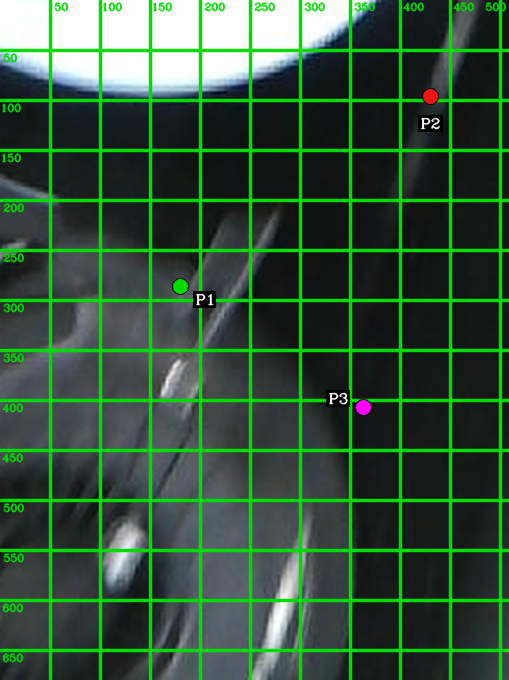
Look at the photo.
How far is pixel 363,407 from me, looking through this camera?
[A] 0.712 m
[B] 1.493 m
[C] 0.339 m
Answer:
C
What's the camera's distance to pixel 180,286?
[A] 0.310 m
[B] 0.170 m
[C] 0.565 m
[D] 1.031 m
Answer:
A
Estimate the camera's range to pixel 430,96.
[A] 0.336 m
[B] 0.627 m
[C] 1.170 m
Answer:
A
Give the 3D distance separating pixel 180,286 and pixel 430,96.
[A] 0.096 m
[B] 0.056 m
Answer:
A
